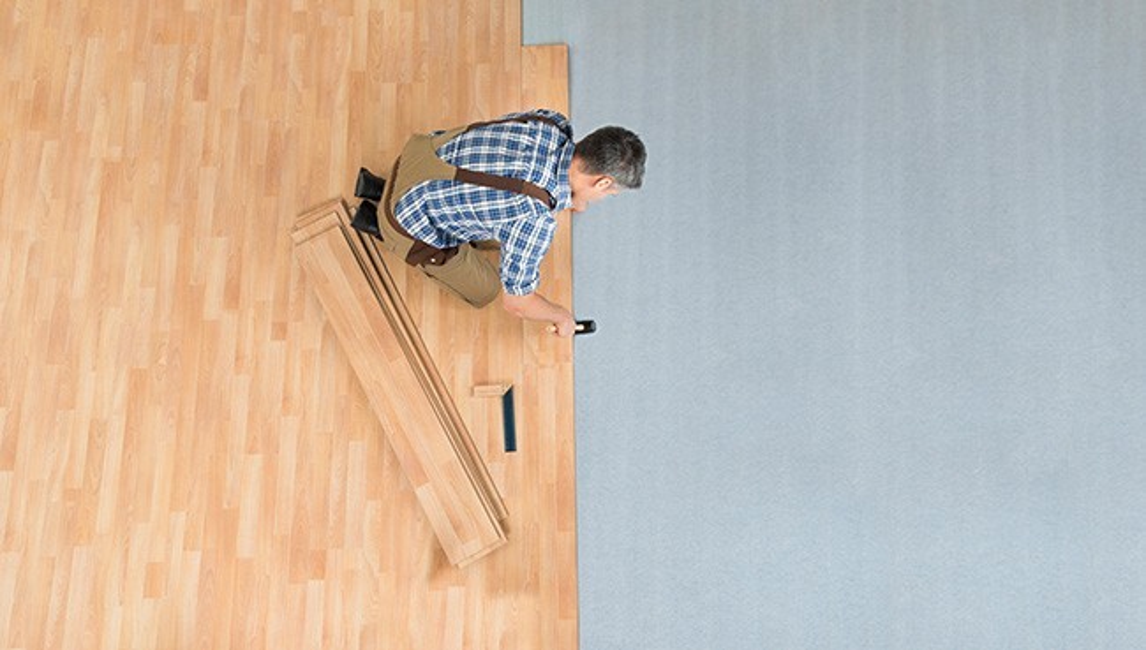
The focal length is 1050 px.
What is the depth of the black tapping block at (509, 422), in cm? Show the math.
Edge pixels: (506, 386), (511, 453)
Physical span: about 19.0 cm
Span in pixels = sqrt((511 - 506)^2 + (453 - 386)^2) = 67 px
Distance from the camera = focal length * physical span / span in pixels = 1050 * 19.0 / 67 = 297.8 cm
